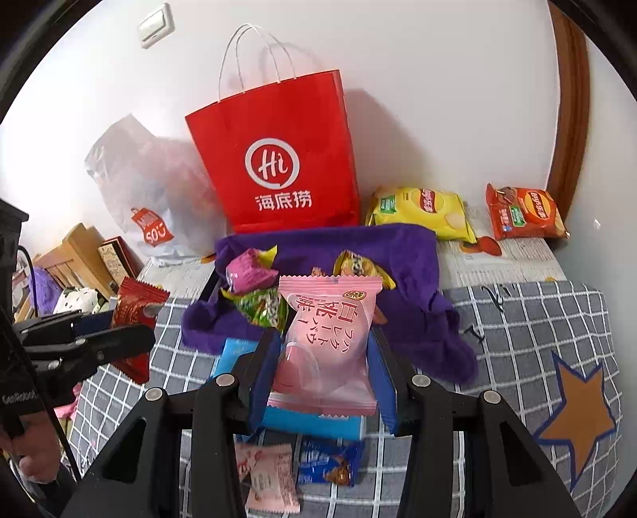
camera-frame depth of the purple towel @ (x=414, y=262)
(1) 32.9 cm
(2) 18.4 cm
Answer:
1
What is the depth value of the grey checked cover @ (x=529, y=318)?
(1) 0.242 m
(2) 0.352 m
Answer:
1
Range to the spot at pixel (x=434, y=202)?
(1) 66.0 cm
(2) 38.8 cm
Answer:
2
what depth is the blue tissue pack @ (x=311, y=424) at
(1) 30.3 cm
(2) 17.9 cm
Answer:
2
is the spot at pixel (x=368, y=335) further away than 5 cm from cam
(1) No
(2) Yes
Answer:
2
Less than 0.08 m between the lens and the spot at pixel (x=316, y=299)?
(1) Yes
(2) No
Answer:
2
